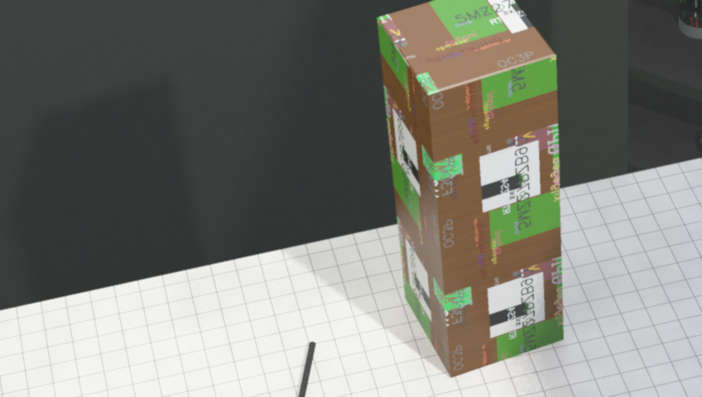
Distance of the surface at (427, 187) from the lens in cm? approximately 104.5 cm
Say the depth of the surface at (524, 103). Answer in cm. approximately 101.6 cm
Taking depth into account, what's the distance between the box located at (475, 177) and the surface at (427, 187) in cm? approximately 2.6 cm
